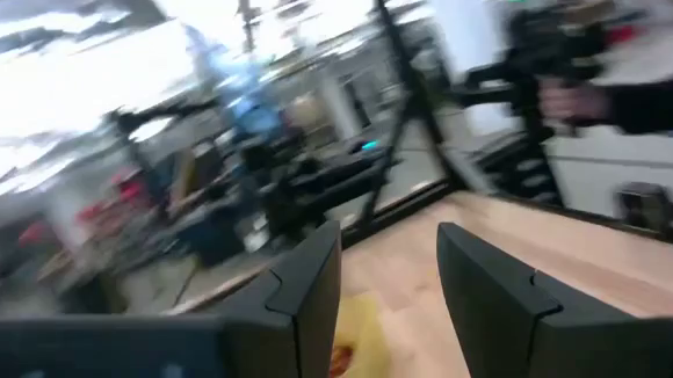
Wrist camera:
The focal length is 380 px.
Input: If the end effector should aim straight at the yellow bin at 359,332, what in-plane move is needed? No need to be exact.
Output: left 8 millimetres / down 225 millimetres
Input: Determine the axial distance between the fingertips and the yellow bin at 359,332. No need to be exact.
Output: 204 millimetres
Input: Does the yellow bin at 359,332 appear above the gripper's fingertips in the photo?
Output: no
